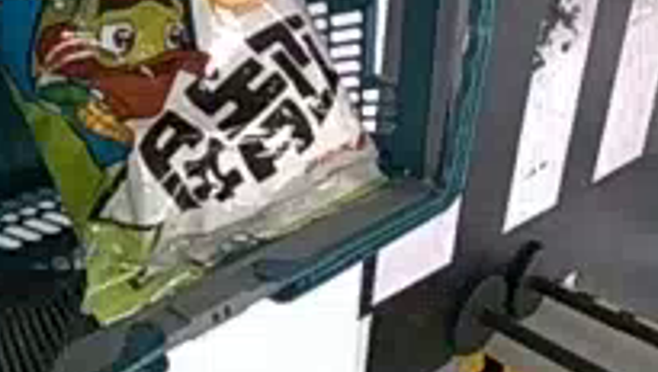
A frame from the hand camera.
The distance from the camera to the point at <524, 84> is 2.3 m.
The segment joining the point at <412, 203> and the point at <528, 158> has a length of 2.3 m.
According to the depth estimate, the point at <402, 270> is 2.2 m from the camera.
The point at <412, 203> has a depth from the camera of 0.3 m.
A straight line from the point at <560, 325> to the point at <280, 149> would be 3.0 m long.
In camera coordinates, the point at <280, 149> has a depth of 0.3 m.
